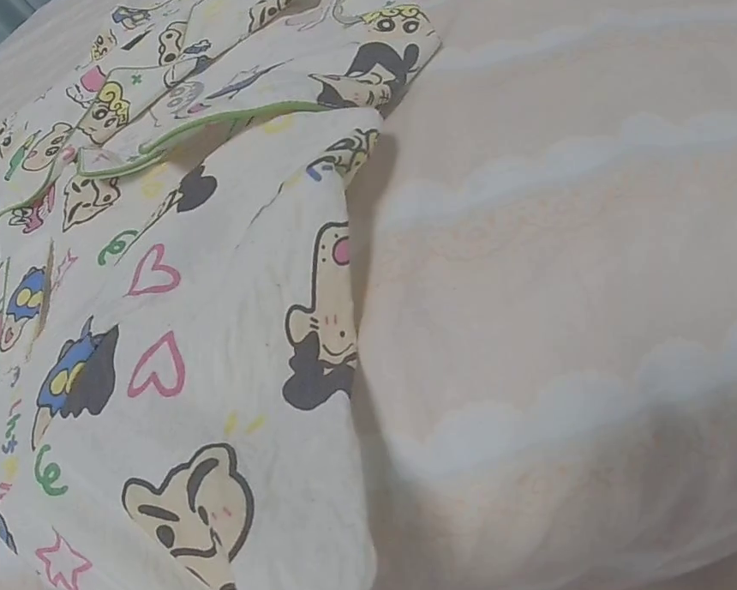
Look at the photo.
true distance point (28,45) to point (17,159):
23.2 inches
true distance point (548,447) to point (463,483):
0.9 inches
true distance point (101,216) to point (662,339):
8.9 inches
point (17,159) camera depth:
12.6 inches
